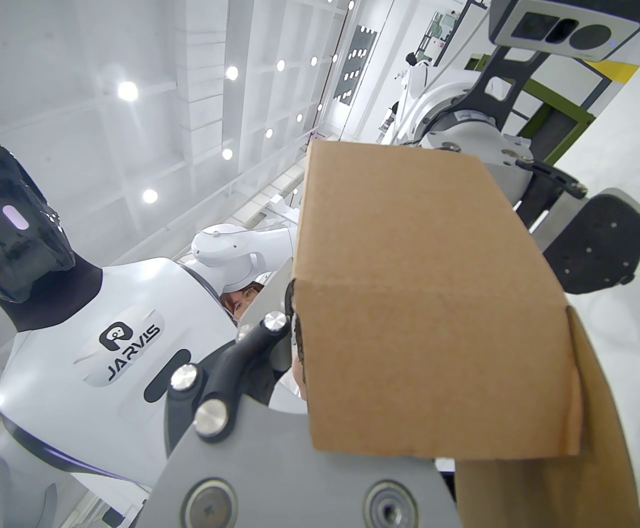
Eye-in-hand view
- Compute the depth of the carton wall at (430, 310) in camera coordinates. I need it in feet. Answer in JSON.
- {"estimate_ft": 0.2}
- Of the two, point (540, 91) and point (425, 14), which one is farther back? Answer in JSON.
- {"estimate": "point (425, 14)"}
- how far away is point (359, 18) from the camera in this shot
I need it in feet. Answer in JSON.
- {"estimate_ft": 16.5}
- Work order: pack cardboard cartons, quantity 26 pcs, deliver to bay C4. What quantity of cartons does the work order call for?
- The work order calls for 26 pcs.
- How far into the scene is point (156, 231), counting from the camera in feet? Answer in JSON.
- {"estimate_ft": 14.7}
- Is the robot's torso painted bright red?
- No, it's white.
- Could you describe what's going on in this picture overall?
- A brown cardboard box is right in front of the camera, next to grey and black gripper parts. To the left is a white humanoid robot with a dark head, and part of a person's face peeks out behind the machinery. The setting is a bright indoor space with a white ceiling dotted with round lights.
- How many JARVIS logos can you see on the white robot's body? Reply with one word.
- One
